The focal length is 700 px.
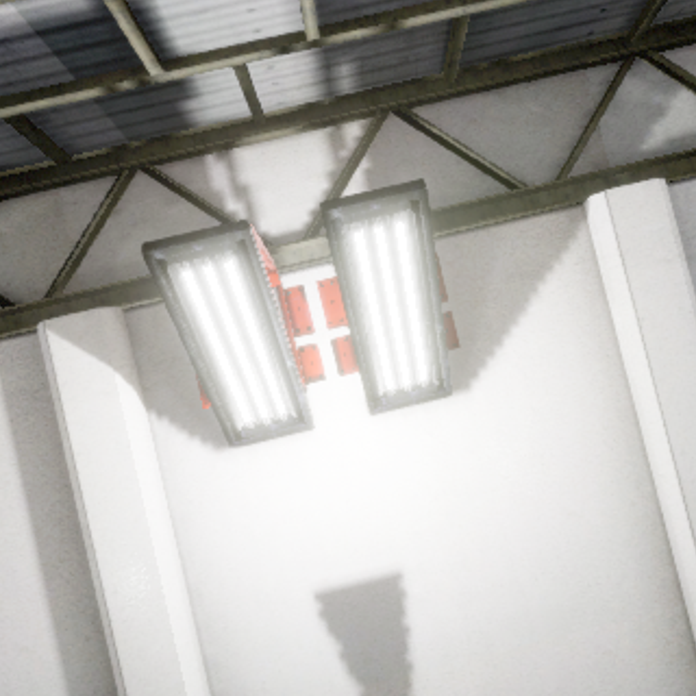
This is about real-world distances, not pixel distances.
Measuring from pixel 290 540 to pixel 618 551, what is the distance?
236 cm

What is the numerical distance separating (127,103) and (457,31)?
2.19 metres

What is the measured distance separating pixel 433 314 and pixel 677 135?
2.45m

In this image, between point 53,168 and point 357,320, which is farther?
point 53,168

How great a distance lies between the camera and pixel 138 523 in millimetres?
4748

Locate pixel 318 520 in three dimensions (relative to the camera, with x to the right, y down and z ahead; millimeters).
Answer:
(-201, 1253, 4929)

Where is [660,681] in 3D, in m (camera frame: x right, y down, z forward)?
(2.24, 2.40, 4.70)

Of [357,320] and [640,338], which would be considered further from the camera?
[640,338]

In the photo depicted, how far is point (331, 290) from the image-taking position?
5.12 meters

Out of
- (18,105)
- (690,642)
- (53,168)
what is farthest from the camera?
(53,168)

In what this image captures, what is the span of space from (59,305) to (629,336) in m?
4.08

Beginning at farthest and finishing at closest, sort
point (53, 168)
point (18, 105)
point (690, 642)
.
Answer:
point (53, 168)
point (690, 642)
point (18, 105)

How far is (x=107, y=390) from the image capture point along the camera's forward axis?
4861mm

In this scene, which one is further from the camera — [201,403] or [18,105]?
[201,403]

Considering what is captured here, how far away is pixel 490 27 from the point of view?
4771 mm

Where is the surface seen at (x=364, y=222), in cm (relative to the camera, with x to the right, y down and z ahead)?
(10, -70, 403)

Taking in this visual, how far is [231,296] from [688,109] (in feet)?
12.2

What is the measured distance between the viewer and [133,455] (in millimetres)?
4806

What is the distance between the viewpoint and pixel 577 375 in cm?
497

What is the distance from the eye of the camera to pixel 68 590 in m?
4.94

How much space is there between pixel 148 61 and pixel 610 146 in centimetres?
326

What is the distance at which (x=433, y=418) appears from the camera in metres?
4.98

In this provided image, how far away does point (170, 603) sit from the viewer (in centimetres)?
469
